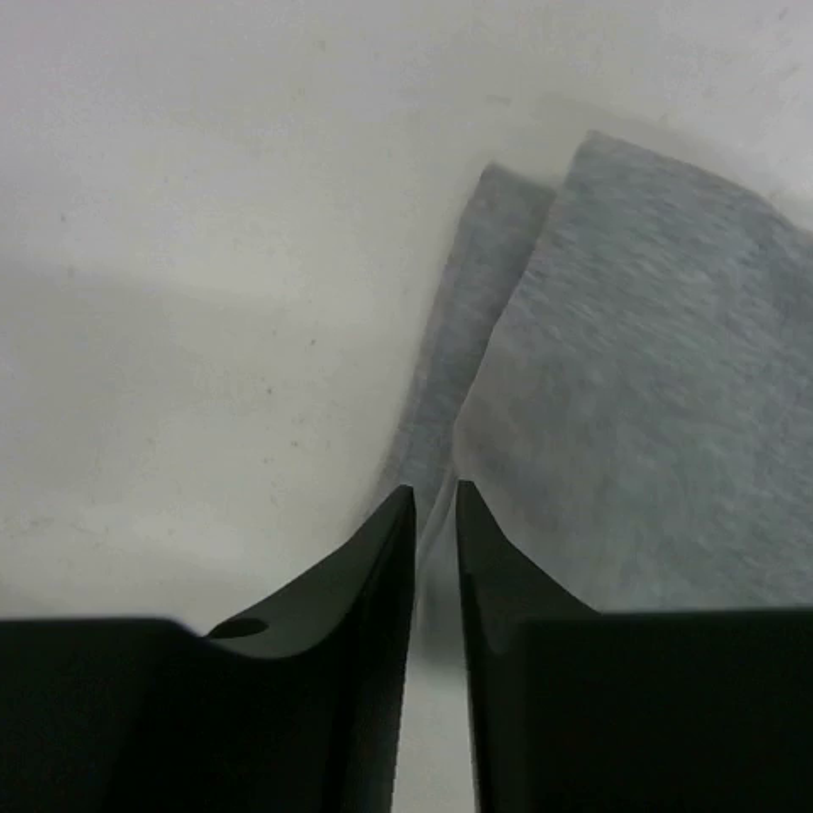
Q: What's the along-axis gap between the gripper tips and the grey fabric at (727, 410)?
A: 54 millimetres
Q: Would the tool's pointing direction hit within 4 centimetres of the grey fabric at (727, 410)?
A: No
